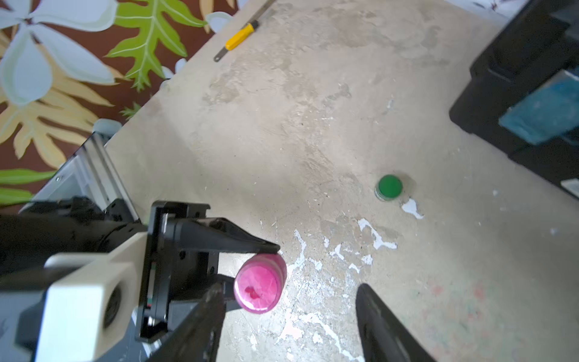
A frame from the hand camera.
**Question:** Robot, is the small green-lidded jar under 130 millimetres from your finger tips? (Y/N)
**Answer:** N.

